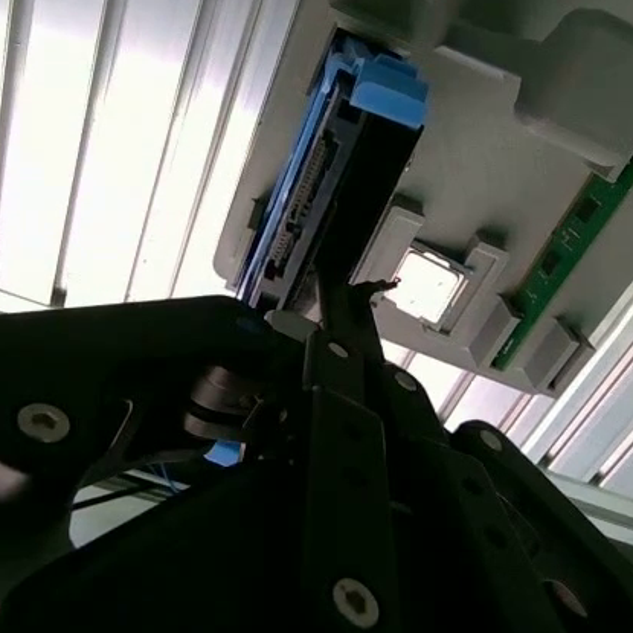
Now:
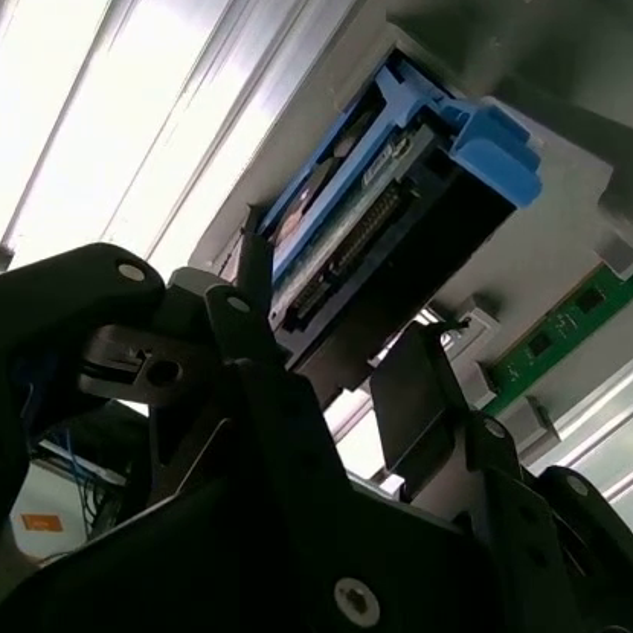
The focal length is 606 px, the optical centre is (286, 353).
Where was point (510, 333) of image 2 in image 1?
[522, 259]
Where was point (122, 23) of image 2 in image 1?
[110, 76]
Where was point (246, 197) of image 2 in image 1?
[250, 193]
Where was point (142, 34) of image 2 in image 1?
[128, 75]
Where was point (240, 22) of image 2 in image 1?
[207, 45]
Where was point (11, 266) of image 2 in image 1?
[67, 302]
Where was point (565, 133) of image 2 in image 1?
[490, 60]
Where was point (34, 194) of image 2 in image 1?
[72, 235]
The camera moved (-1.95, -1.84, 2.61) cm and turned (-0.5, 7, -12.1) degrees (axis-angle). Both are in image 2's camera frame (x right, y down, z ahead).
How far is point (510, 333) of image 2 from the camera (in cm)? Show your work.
Match in image 1: (522, 259)
Lens distortion: small
Corrected for the turn = (522, 259) rotated by (0.5, -7, 12.1) degrees = (455, 299)
Disparity in x = 455 - 510 = -55 px
Pixels from centre = 455 - 286 = 169 px
Depth = (focal length × move right - pixels from centre × move ahead) / disparity = (606 × (-1.95) - 169 × 2.61) / (-55) = (-1181.7 - 441.09) / (-55) = -1622.79 / (-55) = 29.5 cm
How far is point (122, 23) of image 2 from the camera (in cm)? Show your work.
Match in image 1: (110, 76)
Lens distortion: small
Corrected for the turn = (110, 76) rotated by (0.5, -7, 12.1) degrees = (93, 19)
Disparity in x = 93 - 122 = -29 px
Pixels from centre = 93 - 286 = -193 px
Depth = (focal length × move right - pixels from centre × move ahead) / disparity = (606 × (-1.95) - (-193) × 2.61) / (-29) = (-1181.7 - (-503.73)) / (-29) = -677.97 / (-29) = 23.4 cm
